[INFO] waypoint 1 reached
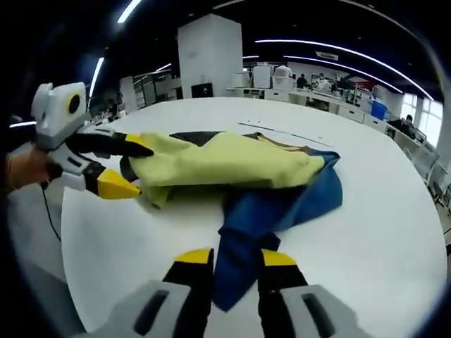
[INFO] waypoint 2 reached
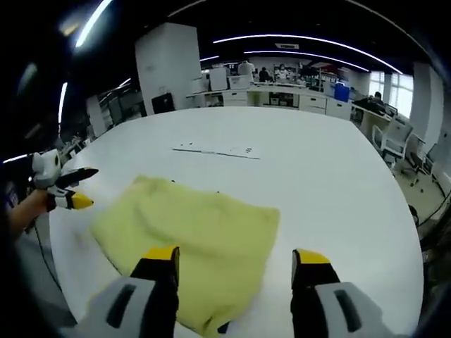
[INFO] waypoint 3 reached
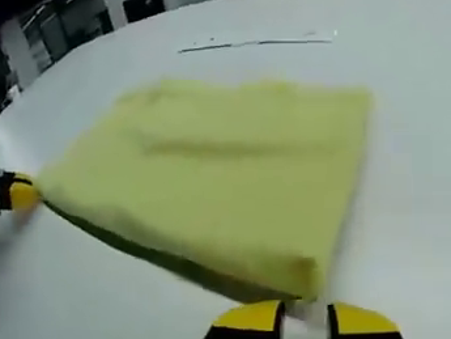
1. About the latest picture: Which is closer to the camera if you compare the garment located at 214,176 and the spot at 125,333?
spot at 125,333
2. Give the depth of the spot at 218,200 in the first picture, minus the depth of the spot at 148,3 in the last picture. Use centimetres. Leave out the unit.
-212.4
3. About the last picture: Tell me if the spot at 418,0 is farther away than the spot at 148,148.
yes
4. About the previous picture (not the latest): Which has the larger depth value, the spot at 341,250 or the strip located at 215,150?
strip located at 215,150
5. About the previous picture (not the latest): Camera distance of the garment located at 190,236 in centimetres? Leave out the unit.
20.9
